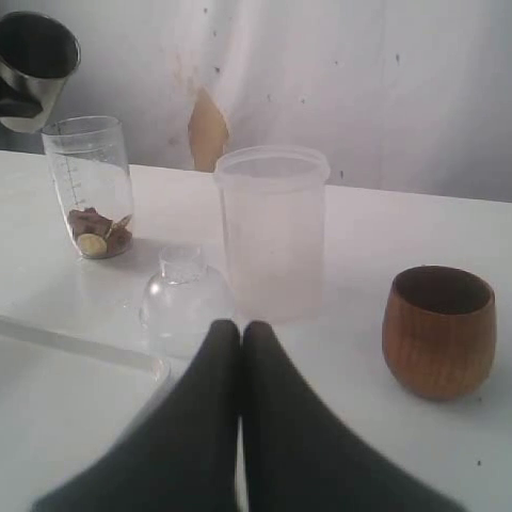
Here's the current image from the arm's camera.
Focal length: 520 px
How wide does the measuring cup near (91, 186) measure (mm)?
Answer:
81 mm.
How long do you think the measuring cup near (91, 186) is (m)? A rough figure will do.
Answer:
0.16 m.
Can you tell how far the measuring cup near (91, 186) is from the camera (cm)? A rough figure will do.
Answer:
56 cm.
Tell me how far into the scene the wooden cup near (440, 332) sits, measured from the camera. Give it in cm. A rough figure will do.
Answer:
35 cm.
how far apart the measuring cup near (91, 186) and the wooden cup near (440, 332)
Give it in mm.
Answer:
377 mm.
